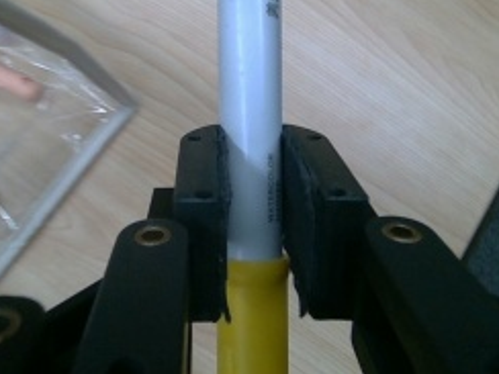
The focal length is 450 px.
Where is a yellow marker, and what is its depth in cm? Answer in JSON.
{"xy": [252, 338], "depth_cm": 9.5}
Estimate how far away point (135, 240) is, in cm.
7.0
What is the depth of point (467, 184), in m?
0.29
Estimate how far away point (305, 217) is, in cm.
8.2
